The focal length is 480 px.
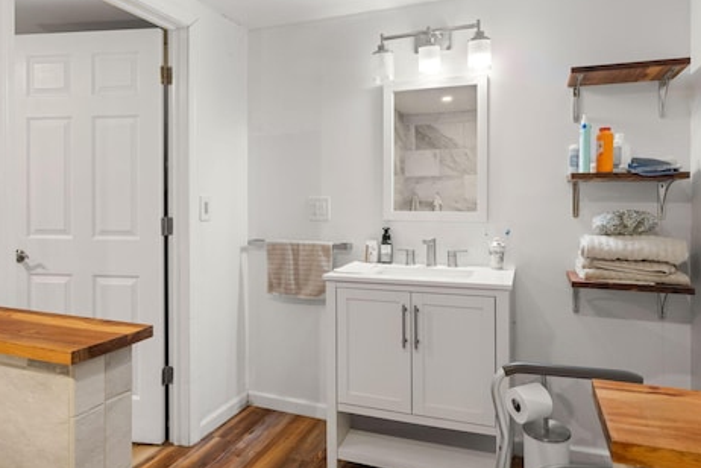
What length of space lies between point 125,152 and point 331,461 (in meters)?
1.73

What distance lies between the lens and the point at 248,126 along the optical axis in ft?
9.14

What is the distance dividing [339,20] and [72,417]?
2.29 m

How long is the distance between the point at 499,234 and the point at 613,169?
1.85ft

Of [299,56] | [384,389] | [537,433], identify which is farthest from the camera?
[299,56]

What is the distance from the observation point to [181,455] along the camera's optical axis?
234 centimetres

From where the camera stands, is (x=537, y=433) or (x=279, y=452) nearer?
(x=537, y=433)

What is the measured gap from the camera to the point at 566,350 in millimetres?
2232

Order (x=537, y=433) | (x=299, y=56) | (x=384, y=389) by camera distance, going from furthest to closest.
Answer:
(x=299, y=56) > (x=384, y=389) > (x=537, y=433)

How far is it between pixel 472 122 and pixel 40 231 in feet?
7.18

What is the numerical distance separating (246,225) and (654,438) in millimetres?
2448

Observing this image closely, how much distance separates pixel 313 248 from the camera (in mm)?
2592

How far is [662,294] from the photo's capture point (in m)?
2.04

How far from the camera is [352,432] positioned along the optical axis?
2400mm

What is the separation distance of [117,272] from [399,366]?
1.42 m

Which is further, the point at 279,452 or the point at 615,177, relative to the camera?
the point at 279,452

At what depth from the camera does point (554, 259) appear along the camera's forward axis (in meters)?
2.22

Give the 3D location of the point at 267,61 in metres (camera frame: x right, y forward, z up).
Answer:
(-0.48, 2.72, 0.99)

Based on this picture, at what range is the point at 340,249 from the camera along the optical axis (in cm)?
261

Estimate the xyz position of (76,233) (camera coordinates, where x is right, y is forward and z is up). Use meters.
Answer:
(-1.34, 2.36, 0.01)

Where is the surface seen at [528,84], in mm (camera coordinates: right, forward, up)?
(827, 2213, 696)

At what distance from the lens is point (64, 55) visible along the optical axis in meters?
2.29
